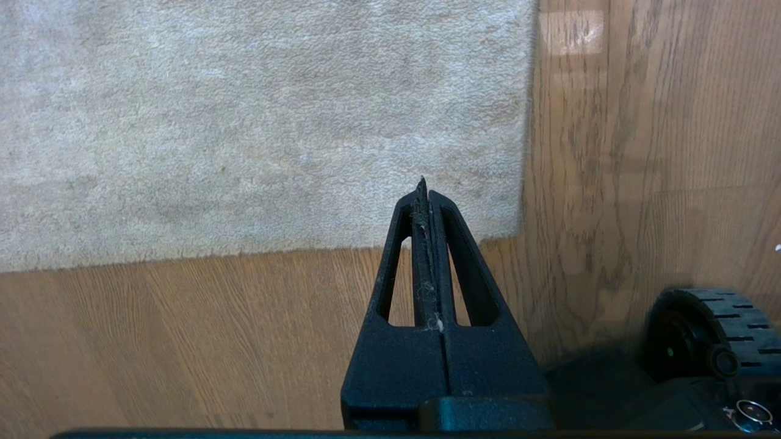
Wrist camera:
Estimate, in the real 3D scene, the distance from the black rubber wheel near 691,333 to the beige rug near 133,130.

26.1 in

